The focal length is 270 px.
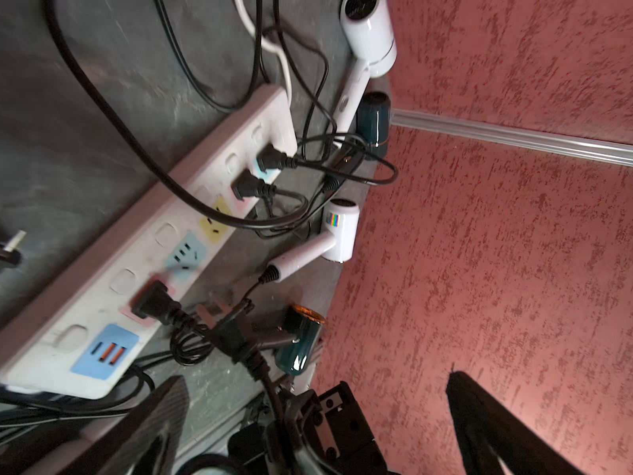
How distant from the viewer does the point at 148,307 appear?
20.3cm

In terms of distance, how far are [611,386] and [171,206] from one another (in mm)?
979

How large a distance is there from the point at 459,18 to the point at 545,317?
68.5cm

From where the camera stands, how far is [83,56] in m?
0.159

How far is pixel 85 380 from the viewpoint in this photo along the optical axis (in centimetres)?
18.9

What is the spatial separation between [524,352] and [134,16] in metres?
0.940

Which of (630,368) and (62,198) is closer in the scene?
(62,198)

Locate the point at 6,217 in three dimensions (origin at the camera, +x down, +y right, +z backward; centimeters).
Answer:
(-1.1, -17.6, -15.2)

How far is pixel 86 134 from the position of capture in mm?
172

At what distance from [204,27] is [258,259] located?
0.866 ft

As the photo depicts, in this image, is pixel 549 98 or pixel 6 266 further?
pixel 549 98

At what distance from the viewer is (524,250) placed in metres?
0.716

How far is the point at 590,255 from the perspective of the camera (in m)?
0.665

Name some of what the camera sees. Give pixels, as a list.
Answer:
- black cord (264,372)

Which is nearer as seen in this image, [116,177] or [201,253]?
[116,177]

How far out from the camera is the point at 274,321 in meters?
0.511

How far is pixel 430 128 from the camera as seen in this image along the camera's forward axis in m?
0.825

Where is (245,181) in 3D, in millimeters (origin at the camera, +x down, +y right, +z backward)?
(-52, -70, -264)
